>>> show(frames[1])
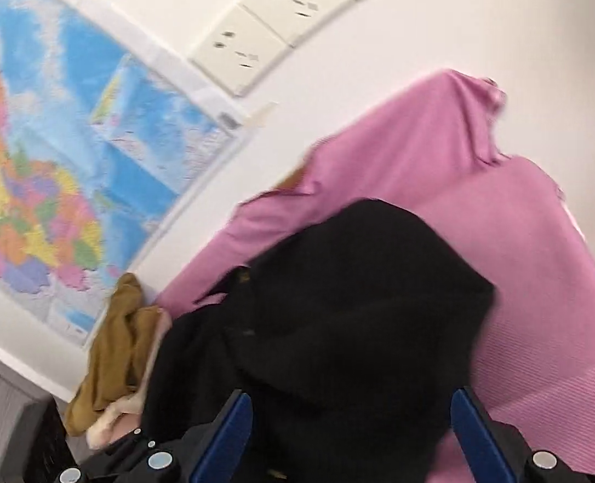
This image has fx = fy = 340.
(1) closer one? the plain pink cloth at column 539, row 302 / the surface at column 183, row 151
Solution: The plain pink cloth at column 539, row 302.
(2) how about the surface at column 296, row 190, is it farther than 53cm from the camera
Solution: No.
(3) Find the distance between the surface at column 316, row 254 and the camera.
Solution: 30.4cm.
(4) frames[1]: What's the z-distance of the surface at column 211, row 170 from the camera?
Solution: 44.7cm.
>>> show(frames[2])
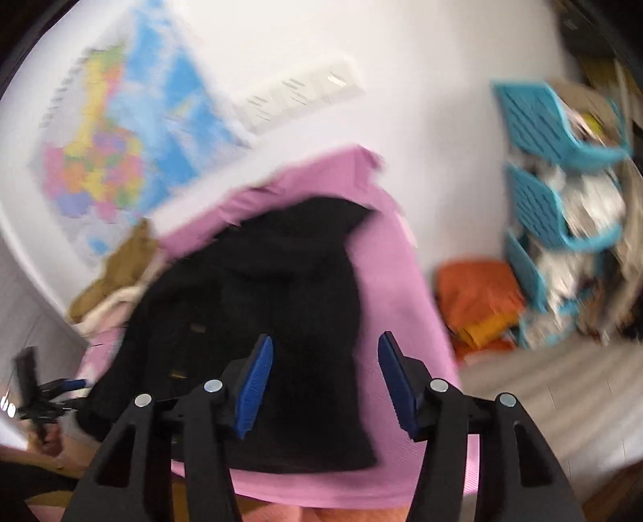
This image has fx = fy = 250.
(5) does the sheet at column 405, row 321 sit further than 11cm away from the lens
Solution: Yes.
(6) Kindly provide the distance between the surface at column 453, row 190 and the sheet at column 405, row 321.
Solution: 48.6cm.
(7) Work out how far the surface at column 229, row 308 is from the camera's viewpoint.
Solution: 30.9cm.
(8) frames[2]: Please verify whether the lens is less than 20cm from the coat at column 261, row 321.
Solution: No.
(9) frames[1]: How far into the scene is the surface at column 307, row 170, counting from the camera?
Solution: 40.2cm.
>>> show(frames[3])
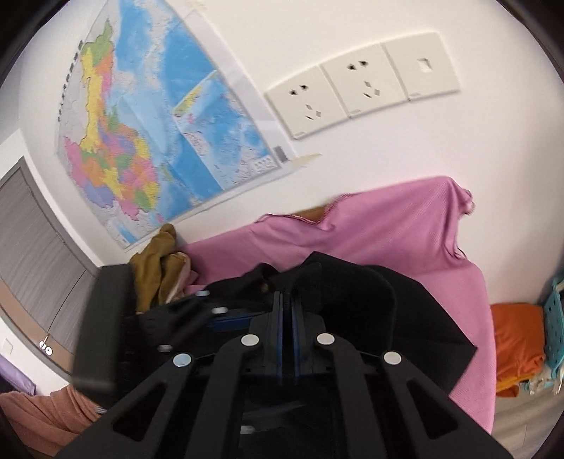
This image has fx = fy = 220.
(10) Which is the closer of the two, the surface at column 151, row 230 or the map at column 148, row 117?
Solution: The map at column 148, row 117.
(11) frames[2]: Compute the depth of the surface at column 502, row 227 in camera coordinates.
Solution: 58.9cm.
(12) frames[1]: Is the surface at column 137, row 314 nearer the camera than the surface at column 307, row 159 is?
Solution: No.
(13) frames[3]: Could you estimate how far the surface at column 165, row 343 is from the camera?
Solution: 14.2cm.
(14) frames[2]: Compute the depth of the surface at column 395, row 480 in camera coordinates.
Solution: 12.2cm.
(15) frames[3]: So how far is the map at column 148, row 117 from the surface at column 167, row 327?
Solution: 39.2cm.
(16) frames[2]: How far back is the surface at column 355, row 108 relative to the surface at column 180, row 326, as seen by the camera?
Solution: 8.6cm.
